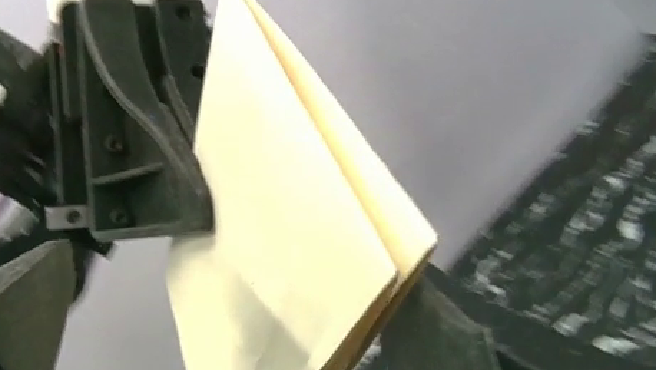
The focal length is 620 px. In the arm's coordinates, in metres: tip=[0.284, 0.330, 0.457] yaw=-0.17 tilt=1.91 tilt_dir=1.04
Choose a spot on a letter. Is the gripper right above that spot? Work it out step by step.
Letter: pixel (288, 264)
Going straight down, the gripper lands at: (256, 288)
Gap right in the image ~ 0.014 m
Gap up in the image ~ -0.010 m, ignoring height (the point only appears above the landing spot because of the viewpoint)
Image right, in the arm's axes = (cos(yaw), sin(yaw)) = (cos(-0.17), sin(-0.17)) = (0.986, -0.169)
Image up, in the arm's axes = (-sin(yaw), cos(yaw)) = (0.169, 0.986)
Move = gap right * image right + gap up * image up = 0.014 * (0.986, -0.169) + (-0.010) * (0.169, 0.986) = (0.012, -0.012) m
New position = tip + move = (0.284, 0.330) + (0.012, -0.012) = (0.296, 0.318) m
Length of the move = sqrt(0.012**2 + (-0.012)**2) = 0.017 m
Lined up (within 0.02 m)? 0.017 < 0.02, so yes
